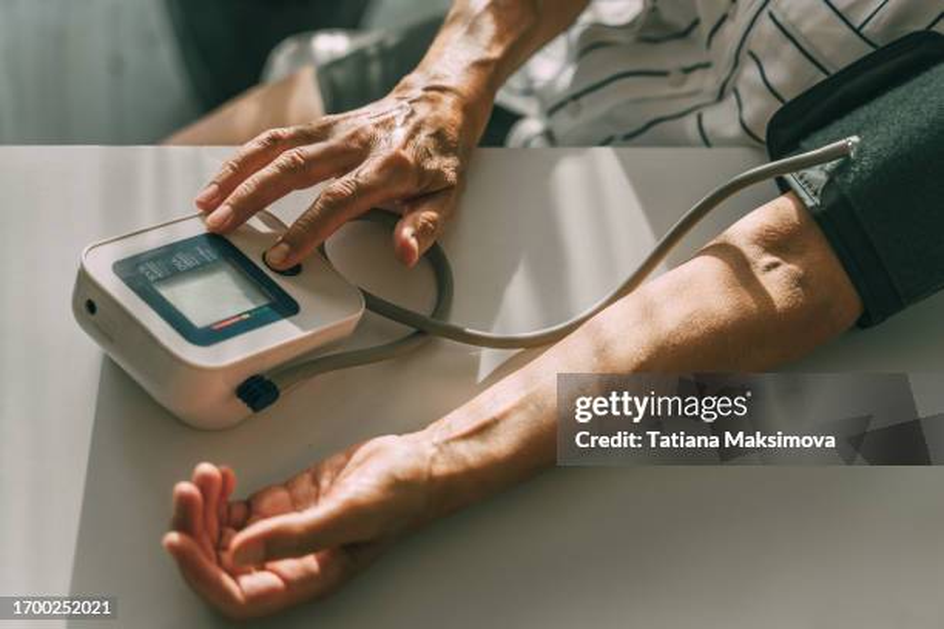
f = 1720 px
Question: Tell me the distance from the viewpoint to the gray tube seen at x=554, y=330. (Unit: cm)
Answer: 91.1 cm

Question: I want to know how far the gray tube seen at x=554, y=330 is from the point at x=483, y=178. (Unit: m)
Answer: 0.131 m

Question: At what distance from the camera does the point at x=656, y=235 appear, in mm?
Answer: 971 mm

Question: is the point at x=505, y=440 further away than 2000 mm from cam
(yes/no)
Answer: no

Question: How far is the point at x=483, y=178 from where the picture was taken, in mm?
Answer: 1000 mm

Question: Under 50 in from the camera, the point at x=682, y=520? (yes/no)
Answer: yes

